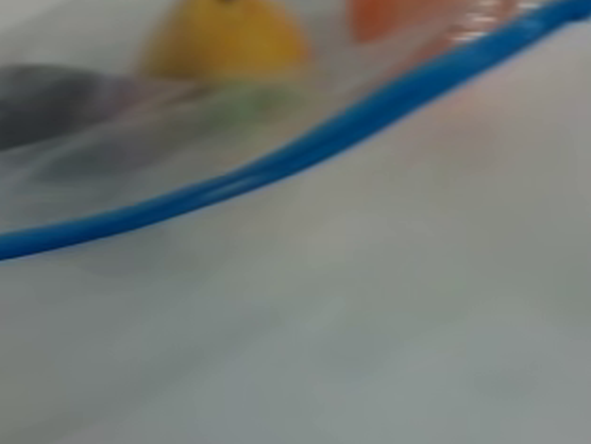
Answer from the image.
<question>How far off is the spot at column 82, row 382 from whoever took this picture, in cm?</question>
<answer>41.8 cm</answer>
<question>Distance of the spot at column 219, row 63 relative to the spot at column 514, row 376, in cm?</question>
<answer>16.6 cm</answer>
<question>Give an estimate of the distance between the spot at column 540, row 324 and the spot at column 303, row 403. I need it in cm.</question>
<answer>9.5 cm</answer>
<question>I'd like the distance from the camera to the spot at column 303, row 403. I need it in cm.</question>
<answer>40.8 cm</answer>
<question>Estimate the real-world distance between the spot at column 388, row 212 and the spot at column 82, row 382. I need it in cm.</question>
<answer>13.7 cm</answer>
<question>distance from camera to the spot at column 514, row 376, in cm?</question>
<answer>41.2 cm</answer>
